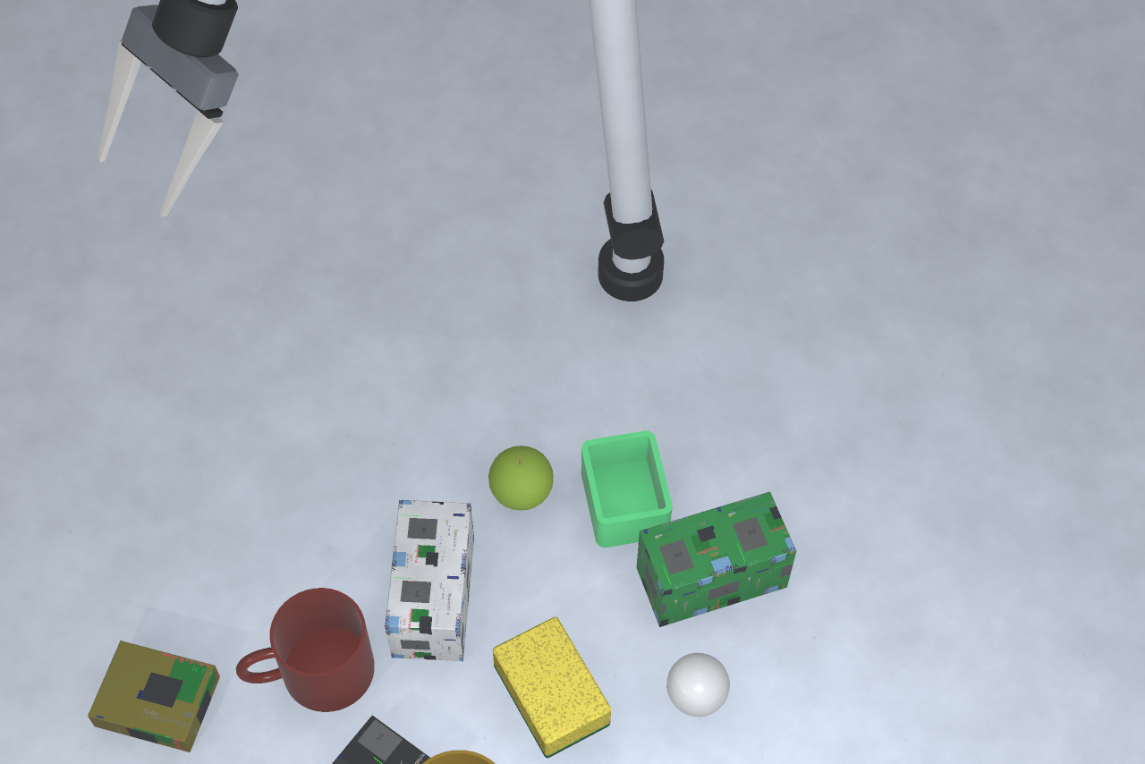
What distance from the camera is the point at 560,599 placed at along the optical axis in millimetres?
1654

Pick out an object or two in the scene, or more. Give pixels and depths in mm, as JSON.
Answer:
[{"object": "box", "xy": [430, 581], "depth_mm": 1583}, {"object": "sponge", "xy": [551, 687], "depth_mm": 1567}]

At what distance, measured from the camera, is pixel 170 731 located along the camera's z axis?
1556 mm

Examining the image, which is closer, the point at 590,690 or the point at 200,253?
the point at 590,690

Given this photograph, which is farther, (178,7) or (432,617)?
(432,617)

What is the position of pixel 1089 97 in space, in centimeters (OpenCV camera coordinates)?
(58.1, -31.9, 197.4)

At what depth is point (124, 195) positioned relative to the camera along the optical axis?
1897mm

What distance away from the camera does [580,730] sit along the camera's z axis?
155.8 centimetres

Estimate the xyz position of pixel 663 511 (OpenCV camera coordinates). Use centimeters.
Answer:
(8.5, 12.1, 164.6)

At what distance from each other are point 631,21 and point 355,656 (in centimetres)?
59.6

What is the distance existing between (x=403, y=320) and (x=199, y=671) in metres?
0.429

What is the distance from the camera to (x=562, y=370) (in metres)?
1.785

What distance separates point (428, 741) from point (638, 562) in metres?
0.256

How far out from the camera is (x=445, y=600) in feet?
5.160

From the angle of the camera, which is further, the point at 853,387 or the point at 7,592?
the point at 853,387

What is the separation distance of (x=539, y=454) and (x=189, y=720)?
0.404m

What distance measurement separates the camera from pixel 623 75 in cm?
154.1

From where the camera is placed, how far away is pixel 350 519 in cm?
169.7
